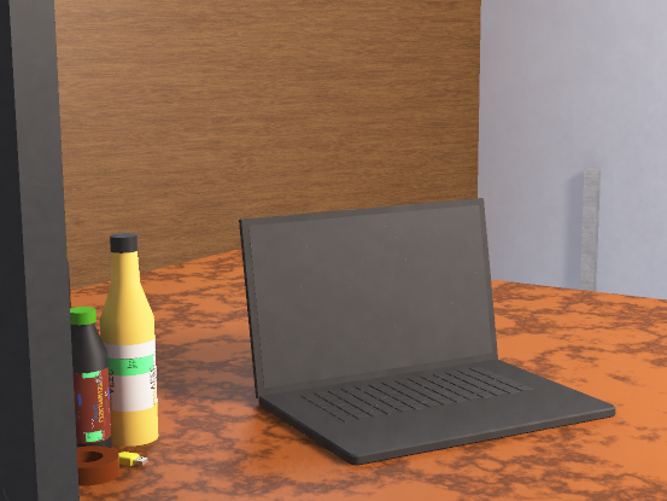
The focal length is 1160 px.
From the camera's point of view, is the bottle at (x=89, y=380) more than 0.6 meters away?
Options: Yes | No
Yes
Let me check the distance from the bottle at (x=89, y=380) to the spot at (x=37, y=268).
Options: 0.40 meters | 0.86 meters | 0.58 meters
0.86 meters
Order the laptop at (x=388, y=333) and the spot at (x=37, y=268) by distance to the camera: which is closest?
Options: the spot at (x=37, y=268) | the laptop at (x=388, y=333)
the spot at (x=37, y=268)
So how far away from us is the spot at (x=126, y=415) in this picture?
Options: 1.80 meters | 1.27 meters
1.27 meters
How far is it from the spot at (x=503, y=315) over to the laptop at (x=388, y=333)?
Options: 0.23 meters | 0.42 meters
0.42 meters
Say the depth of the spot at (x=446, y=333).
Options: 1.54 meters | 0.83 meters | 5.27 meters | 2.85 meters
1.54 meters
At what distance from the camera does the spot at (x=145, y=417) appear?
Options: 1.27 meters | 0.65 meters | 0.33 meters
1.27 meters
i need the depth for the spot at (x=267, y=318)
Options: 0.93 meters | 1.42 meters | 0.61 meters | 0.40 meters
1.42 meters
